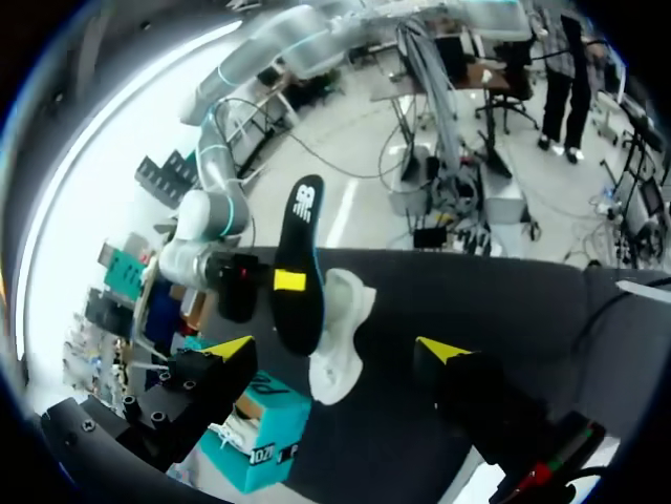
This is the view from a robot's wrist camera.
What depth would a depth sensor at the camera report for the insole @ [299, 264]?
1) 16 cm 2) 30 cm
2) 30 cm
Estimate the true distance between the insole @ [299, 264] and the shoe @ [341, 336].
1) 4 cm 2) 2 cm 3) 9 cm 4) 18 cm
4) 18 cm
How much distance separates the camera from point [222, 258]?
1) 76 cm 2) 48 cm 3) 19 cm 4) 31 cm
4) 31 cm
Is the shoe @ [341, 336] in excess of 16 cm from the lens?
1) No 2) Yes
2) Yes
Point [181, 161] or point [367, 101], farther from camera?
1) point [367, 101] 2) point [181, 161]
1) point [367, 101]
